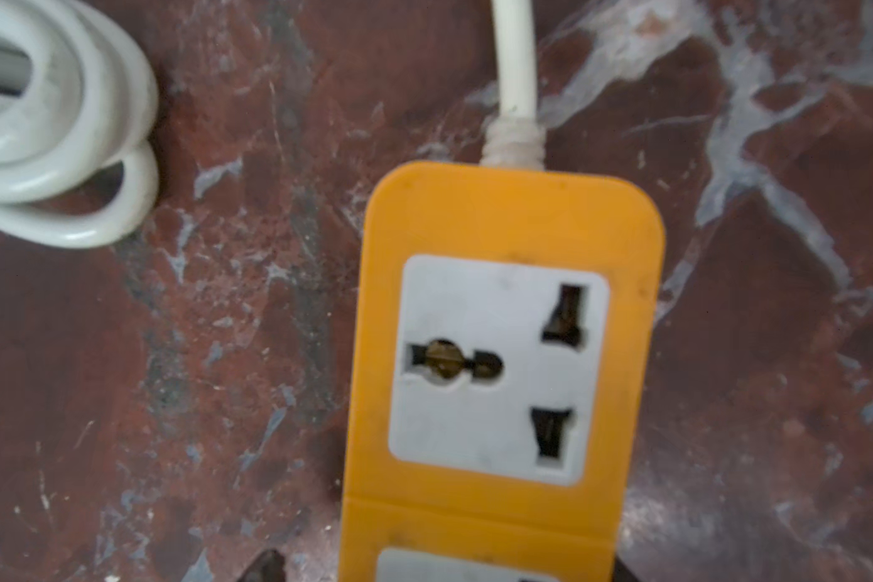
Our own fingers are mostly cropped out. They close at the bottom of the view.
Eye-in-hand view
[request] Project the fingertip-to-orange power strip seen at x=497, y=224 vector onto the approach axis: how long is it?
[reply] 0.7 centimeters
[request] Say the move that gets the fingers lined up with the orange power strip.
[A] right 1.0 centimeters, down 7.1 centimeters
[B] right 1.0 centimeters, up 7.1 centimeters
[reply] [B] right 1.0 centimeters, up 7.1 centimeters
